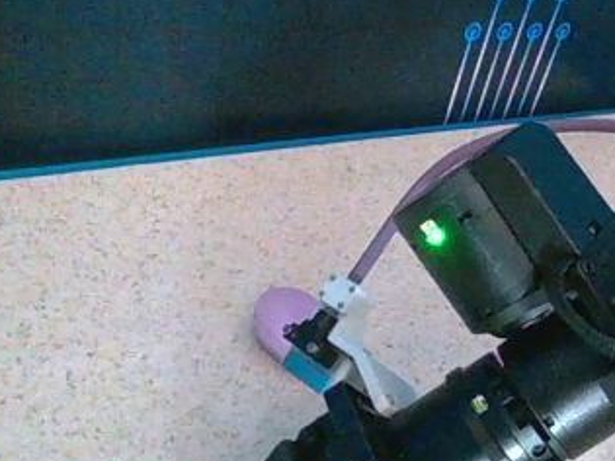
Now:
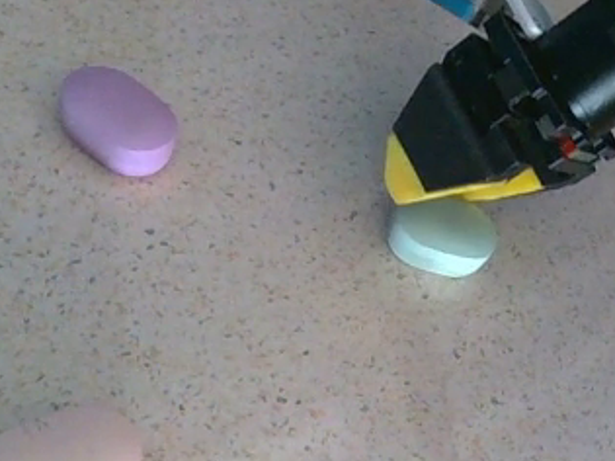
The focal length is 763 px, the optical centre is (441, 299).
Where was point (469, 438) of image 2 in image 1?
out of view
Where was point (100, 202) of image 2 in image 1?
[280, 393]
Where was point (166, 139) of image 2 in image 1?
hidden
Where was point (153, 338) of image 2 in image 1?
out of view
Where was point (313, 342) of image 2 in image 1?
out of view
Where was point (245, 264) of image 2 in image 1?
hidden
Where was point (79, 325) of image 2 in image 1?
out of view
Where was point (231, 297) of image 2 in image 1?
out of view
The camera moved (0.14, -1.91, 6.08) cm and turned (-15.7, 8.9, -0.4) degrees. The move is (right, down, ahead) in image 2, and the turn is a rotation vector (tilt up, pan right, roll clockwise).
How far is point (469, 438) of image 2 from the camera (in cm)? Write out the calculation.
Same point in image 1: out of view, so can't triangulate
Depth by eye: about 38.0 cm
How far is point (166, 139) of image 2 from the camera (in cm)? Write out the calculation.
Same point in image 1: hidden, so can't triangulate
Depth by eye: about 37.1 cm
